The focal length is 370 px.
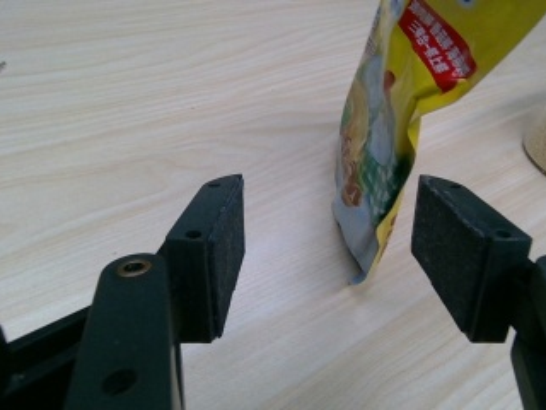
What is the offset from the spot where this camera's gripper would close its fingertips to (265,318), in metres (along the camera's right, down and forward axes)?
(-0.023, 0.050, 0.061)

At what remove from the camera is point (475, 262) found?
0.246ft

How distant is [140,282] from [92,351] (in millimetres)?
16

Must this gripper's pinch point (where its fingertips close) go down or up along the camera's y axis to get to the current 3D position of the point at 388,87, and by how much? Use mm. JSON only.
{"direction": "up", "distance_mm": 44}

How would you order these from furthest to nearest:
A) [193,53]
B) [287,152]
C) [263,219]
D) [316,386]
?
[193,53], [287,152], [263,219], [316,386]

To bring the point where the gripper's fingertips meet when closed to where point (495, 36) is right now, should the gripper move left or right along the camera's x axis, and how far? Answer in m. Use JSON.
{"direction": "right", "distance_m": 0.036}

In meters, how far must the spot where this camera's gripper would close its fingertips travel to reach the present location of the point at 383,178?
0.04

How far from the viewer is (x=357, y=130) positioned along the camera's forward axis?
0.19 m

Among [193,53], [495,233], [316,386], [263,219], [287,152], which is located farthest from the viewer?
[193,53]

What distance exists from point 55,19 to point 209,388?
1.045 feet

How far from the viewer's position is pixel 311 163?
0.24m

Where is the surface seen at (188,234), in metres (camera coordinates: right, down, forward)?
(-0.018, 0.006, 0.080)

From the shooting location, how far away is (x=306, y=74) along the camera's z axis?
0.30 m

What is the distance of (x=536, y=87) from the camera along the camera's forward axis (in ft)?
1.10

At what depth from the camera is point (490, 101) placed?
1.020 ft

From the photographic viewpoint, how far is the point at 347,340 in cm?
16.7

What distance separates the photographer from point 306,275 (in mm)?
187

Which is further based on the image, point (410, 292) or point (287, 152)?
point (287, 152)

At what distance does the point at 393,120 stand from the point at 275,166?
0.386 ft

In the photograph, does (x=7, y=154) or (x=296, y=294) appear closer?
(x=296, y=294)

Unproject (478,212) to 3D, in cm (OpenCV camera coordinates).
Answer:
(4.8, 0.2, 8.2)

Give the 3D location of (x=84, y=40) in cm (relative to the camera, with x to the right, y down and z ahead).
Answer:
(-14.7, -12.9, 30.3)

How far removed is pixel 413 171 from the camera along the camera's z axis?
0.798ft

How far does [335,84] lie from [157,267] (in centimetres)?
26.0

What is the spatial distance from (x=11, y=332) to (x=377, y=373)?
154 millimetres

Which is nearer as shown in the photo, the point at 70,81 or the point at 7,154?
the point at 7,154

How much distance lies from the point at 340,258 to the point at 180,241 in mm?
131
